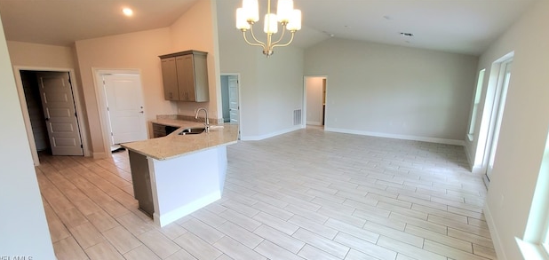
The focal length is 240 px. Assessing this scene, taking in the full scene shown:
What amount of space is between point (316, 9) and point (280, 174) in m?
3.09

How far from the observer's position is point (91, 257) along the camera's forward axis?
2204 mm

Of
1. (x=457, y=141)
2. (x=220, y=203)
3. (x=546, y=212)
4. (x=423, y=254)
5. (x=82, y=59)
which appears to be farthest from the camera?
(x=457, y=141)

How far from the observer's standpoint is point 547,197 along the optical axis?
167 cm

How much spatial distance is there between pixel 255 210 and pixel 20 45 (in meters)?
5.34

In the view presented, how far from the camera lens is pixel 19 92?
14.7 ft

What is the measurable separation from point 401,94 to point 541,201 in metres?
5.77

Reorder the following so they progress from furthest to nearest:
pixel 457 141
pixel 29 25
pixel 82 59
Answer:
1. pixel 457 141
2. pixel 82 59
3. pixel 29 25

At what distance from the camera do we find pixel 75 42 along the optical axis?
15.2 feet

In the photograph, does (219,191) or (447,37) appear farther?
(447,37)

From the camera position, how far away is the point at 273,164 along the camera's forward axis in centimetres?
484

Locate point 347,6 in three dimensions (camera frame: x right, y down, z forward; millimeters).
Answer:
(1152, -1939, 3742)

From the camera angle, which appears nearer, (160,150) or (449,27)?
(160,150)

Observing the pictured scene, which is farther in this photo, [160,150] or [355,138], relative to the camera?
[355,138]

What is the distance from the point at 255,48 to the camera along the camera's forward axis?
658cm

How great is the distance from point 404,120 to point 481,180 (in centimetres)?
329

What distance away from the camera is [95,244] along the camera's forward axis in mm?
2389

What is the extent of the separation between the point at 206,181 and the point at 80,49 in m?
4.06

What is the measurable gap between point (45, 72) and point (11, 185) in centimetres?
481

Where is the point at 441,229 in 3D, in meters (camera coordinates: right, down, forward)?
(1.86, 1.10, 2.63)

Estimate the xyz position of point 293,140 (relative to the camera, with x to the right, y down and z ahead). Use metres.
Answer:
(0.56, 0.32, 6.96)

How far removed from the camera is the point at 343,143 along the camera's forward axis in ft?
21.7

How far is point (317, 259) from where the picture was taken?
2.19 m
